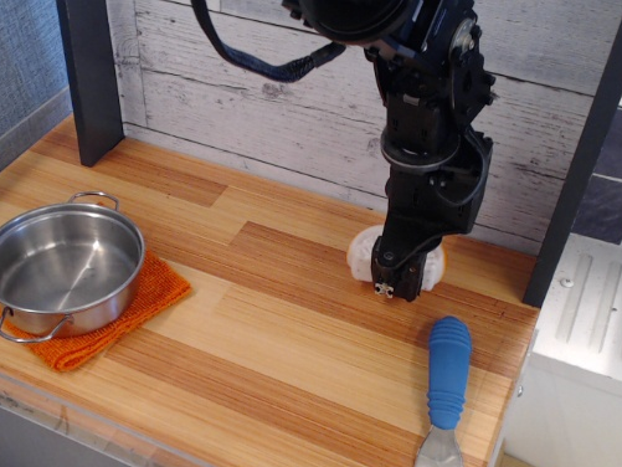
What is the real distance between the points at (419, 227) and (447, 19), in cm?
12.7
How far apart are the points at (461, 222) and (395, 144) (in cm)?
5.7
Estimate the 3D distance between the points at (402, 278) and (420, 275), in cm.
1.0
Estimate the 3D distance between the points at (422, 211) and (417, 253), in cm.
2.4
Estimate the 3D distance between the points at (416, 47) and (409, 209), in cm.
12.1
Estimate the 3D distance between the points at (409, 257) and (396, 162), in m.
0.060
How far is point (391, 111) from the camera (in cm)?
37.2
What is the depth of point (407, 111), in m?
0.365
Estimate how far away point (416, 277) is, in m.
0.428
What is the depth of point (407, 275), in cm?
42.8
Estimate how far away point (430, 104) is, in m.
0.353
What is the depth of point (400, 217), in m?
0.418
